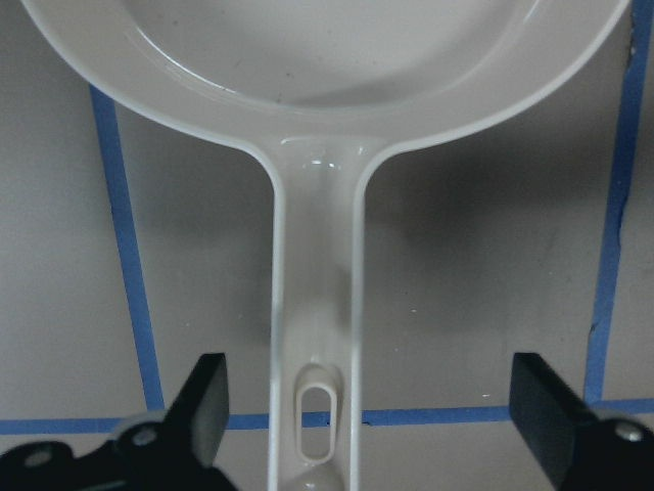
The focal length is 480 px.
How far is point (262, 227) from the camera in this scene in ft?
0.757

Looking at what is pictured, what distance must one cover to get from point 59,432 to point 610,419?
0.275 meters

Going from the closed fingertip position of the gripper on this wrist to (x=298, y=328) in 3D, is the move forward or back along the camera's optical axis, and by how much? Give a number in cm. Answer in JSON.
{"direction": "forward", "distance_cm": 2.2}

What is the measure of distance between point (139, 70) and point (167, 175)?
4.9 cm

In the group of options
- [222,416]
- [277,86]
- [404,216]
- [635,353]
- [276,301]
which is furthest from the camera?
[635,353]

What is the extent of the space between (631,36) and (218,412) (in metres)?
0.223

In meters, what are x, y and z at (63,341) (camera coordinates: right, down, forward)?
(-0.141, 0.050, 0.248)

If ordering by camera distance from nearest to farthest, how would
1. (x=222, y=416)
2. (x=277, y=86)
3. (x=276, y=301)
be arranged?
(x=222, y=416)
(x=276, y=301)
(x=277, y=86)

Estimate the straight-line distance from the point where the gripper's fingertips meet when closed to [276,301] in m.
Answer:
0.040

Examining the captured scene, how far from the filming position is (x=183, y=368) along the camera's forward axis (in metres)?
0.253

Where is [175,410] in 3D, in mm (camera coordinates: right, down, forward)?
(-37, 38, 110)

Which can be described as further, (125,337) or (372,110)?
(125,337)

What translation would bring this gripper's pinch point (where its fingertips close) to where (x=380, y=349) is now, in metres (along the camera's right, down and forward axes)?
(0.012, 0.016, 0.090)

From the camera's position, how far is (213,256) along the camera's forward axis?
23.5 centimetres

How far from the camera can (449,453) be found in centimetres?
26.9

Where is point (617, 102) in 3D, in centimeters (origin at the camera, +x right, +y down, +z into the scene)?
(12.7, -6.3, 21.4)

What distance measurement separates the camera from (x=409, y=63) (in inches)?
8.13

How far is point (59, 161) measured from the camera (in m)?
0.221

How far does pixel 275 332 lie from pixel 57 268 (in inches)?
5.26

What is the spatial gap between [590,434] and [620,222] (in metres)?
0.161

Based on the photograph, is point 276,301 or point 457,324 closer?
point 276,301

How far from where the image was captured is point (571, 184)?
225 millimetres

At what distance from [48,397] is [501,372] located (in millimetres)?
244

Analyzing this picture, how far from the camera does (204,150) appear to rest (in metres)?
0.220

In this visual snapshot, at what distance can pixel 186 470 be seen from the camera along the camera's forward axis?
0.082 metres

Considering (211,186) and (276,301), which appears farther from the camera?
(211,186)

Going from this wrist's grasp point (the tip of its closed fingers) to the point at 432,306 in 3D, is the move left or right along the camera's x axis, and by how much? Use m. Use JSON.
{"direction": "right", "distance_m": 0.038}
